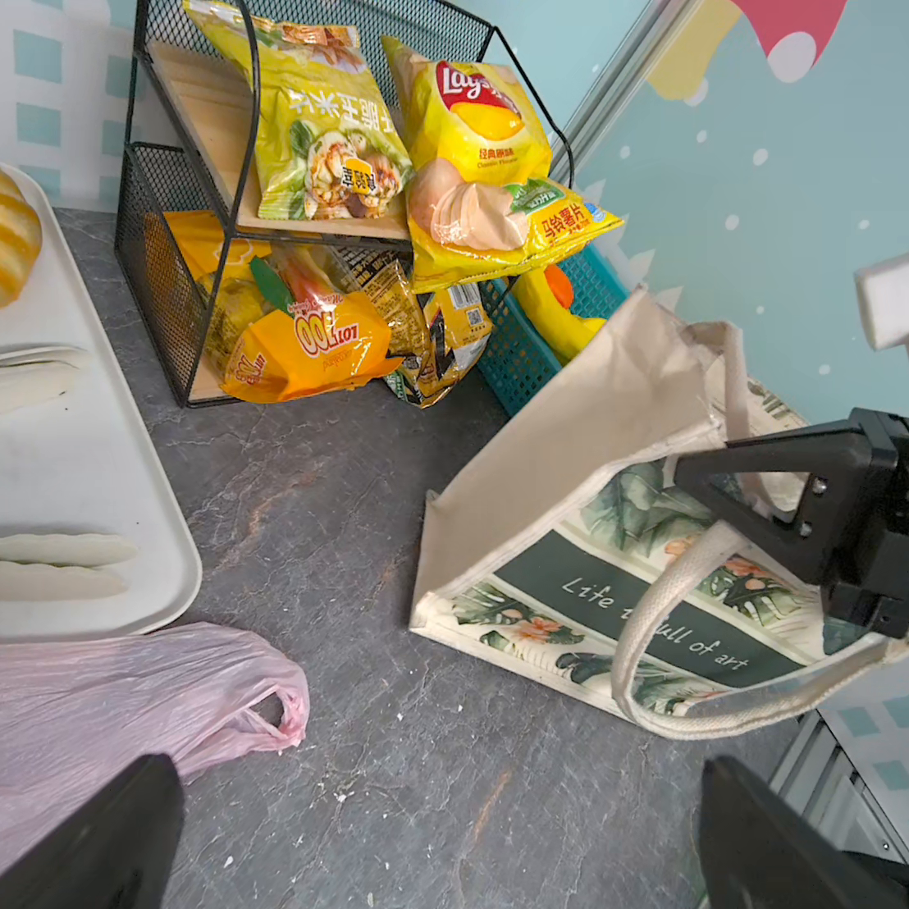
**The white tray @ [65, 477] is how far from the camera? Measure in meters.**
0.356 m.

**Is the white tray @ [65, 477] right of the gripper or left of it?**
Left.

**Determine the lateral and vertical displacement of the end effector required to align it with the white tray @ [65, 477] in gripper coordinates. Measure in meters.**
Left 0.236 m, then down 0.073 m.

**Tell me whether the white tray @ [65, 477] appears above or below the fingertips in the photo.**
Above.

